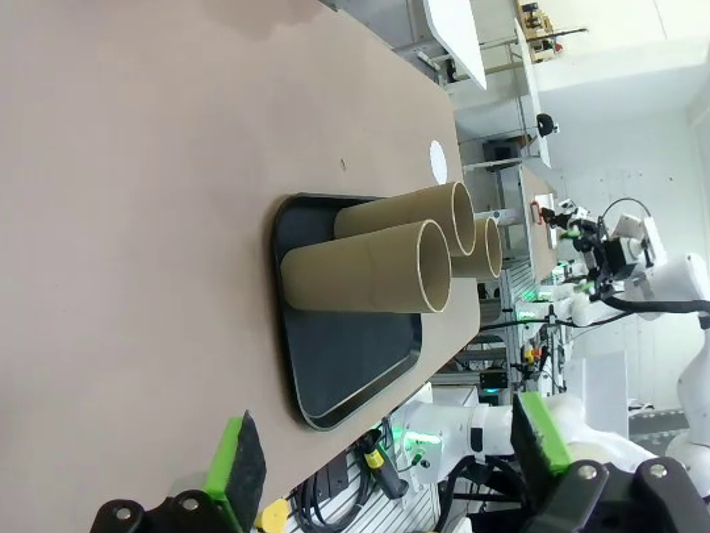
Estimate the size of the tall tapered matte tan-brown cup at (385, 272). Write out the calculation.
True size ≈ 16.6 cm
Edge pixels: (284, 287), (448, 263)
Apparent size = √((448 − 284)² + (287 − 263)²) = 166 px
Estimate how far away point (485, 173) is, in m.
4.581
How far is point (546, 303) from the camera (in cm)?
277.2
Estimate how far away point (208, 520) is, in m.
0.089
